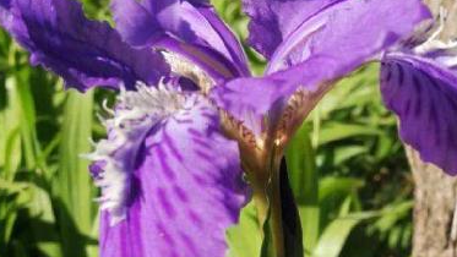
**Question:** Estimate how far from the lens the ruffled purple petal at pixel x=163, y=239 is.
**Answer:** 21.1 centimetres

**Question:** Find the true width of the white crest on petal at pixel x=131, y=137.
**Answer:** 0.7 centimetres

**Question:** Report the point-to-point distance between the iris flower stalk at pixel x=246, y=129 and the ruffled purple petal at pixel x=163, y=239.
**Answer:** 3.4 centimetres

